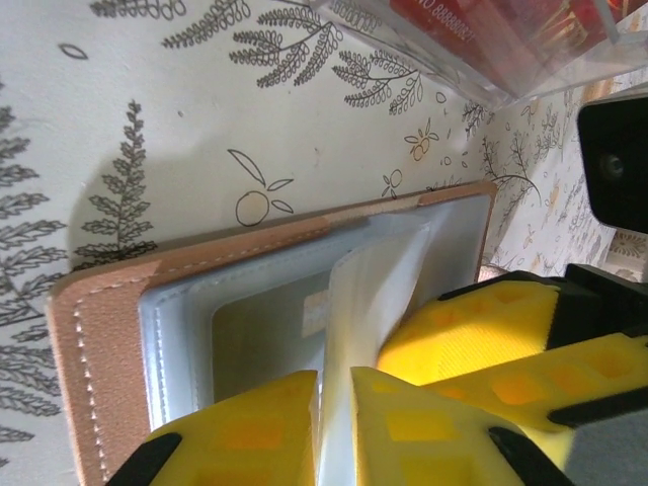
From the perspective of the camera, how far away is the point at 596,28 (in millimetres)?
104

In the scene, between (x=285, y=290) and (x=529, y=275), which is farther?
(x=529, y=275)

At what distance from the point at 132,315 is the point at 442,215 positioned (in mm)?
104

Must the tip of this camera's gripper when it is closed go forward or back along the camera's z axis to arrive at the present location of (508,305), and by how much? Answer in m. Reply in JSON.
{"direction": "forward", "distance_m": 0.035}

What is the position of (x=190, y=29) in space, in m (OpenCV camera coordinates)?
(-0.023, -0.035, 0.065)

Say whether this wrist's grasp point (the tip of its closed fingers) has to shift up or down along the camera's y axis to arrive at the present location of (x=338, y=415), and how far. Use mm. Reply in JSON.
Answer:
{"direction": "down", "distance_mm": 18}

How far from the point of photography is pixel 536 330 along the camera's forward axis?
0.127 meters

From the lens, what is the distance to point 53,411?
0.067 meters

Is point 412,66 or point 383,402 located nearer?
point 383,402

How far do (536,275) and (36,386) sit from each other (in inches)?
5.82

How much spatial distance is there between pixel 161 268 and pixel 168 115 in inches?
1.03

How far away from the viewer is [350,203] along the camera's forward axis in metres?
0.108

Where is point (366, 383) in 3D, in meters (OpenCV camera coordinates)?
(0.008, 0.029, 0.081)

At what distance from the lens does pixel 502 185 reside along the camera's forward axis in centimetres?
18.5

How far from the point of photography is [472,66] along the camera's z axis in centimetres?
11.3

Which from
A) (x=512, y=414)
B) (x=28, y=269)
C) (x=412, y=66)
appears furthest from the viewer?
(x=412, y=66)

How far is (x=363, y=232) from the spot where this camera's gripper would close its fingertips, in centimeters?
4.0

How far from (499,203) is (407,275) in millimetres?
91

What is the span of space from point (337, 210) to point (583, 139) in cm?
9.0

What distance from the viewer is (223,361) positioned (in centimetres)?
8.2

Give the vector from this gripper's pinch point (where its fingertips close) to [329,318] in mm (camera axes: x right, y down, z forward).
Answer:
(-1, -15, 8)

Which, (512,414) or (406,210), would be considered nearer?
(512,414)

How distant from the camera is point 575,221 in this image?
1.067 feet

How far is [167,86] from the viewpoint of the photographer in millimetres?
65

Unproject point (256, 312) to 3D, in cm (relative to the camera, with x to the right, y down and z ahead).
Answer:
(-1.5, 1.5, 8.6)

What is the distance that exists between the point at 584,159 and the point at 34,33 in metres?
0.151

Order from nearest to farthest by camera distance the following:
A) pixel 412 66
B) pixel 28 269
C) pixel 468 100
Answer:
pixel 28 269 → pixel 412 66 → pixel 468 100
